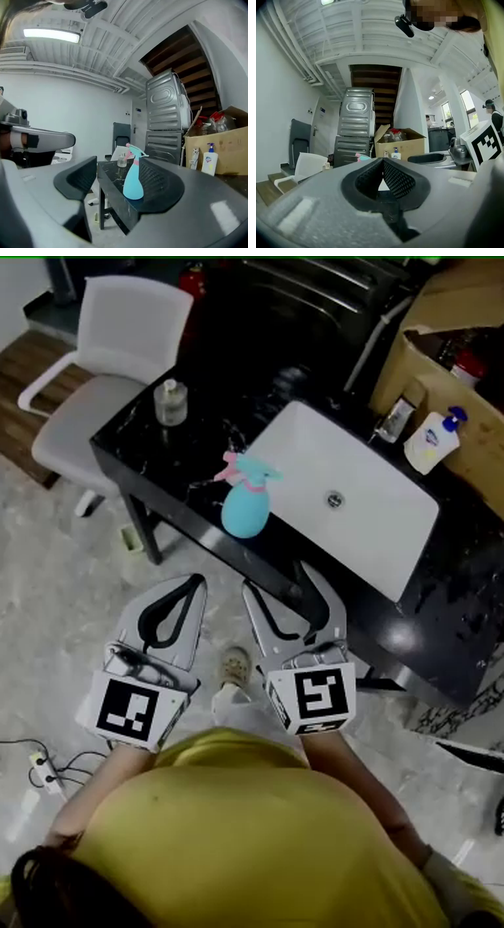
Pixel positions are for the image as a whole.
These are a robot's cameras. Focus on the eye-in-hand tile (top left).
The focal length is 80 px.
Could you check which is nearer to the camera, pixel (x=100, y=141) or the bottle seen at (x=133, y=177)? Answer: bottle seen at (x=133, y=177)
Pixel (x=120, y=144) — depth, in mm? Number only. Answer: 2227
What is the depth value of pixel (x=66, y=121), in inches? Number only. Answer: 63.3
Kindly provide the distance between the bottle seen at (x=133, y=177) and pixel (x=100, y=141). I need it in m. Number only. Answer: 1.998
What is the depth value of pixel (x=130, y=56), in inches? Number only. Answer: 47.9
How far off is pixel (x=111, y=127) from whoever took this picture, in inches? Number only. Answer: 90.7
